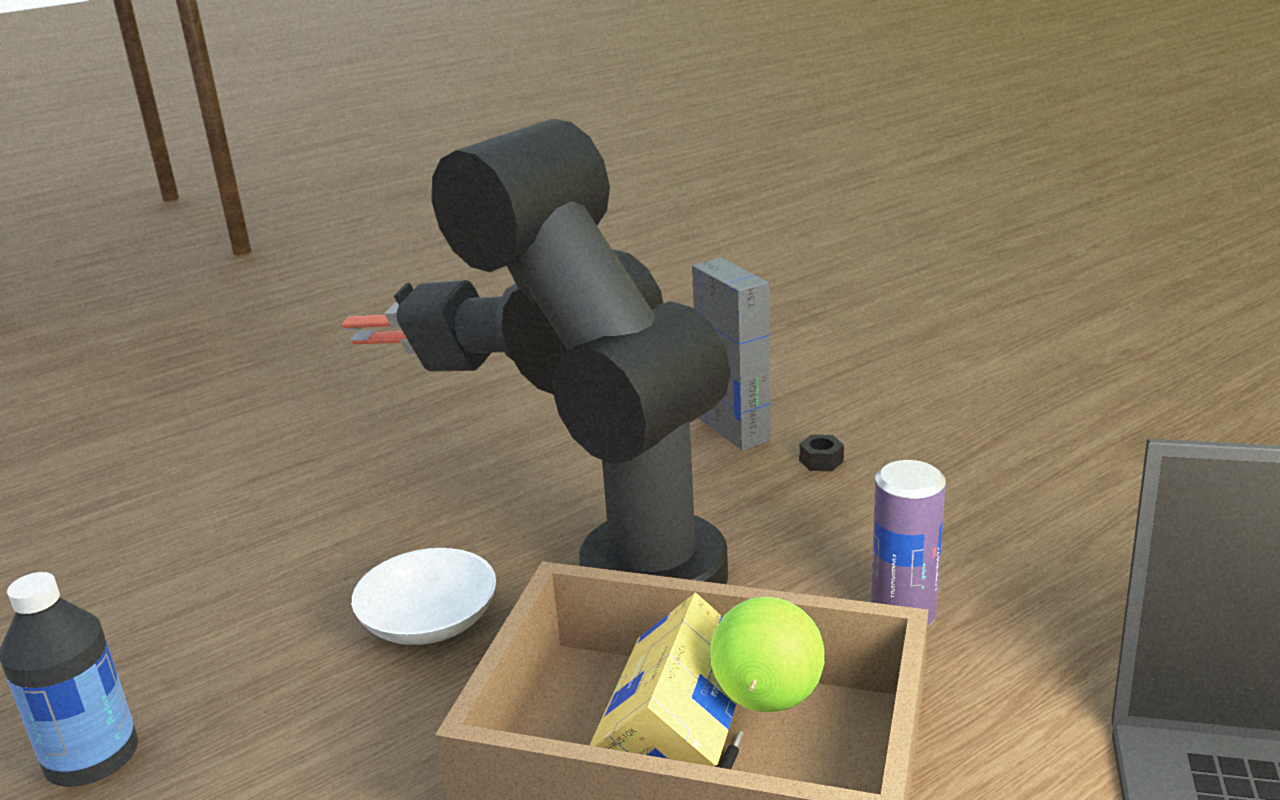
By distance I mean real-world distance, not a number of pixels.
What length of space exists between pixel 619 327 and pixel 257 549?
446 millimetres

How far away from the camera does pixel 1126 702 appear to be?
84.0 cm

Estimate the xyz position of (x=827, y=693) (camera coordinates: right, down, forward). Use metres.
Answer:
(0.141, 0.221, 0.906)

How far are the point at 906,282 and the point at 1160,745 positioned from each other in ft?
2.906

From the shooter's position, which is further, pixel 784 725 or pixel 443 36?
pixel 443 36

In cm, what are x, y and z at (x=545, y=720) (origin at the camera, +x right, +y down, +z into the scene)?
(-7.1, 23.9, 89.8)

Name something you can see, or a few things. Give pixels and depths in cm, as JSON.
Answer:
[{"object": "box", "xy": [670, 692], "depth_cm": 79.4}, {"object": "nut", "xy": [821, 452], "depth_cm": 119.1}]

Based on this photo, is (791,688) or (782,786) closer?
(782,786)

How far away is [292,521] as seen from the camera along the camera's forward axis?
1173 mm

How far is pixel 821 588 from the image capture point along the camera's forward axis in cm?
102.7

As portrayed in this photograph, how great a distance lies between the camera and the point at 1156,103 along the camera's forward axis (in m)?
2.353

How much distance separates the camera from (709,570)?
1002 mm

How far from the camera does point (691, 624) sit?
852 mm

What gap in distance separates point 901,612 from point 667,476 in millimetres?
213

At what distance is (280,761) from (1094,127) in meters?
1.906

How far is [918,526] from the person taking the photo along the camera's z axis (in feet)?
3.013

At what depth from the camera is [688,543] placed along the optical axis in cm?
101.0

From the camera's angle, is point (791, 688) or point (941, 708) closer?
point (791, 688)
